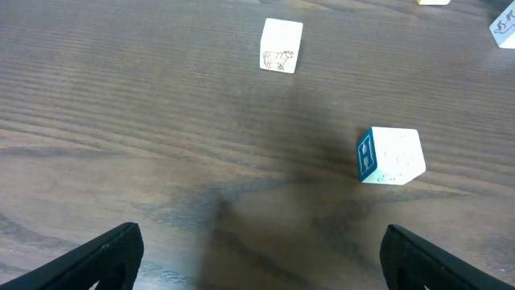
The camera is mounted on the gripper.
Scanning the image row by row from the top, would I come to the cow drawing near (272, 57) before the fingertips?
yes
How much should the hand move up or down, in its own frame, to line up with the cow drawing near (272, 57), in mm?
43 millimeters up
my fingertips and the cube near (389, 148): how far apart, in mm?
roughly 113 millimeters
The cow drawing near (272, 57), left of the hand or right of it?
right
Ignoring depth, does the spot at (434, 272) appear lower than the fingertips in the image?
yes
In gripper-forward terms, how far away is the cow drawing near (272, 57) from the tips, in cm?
roughly 15.3 centimeters
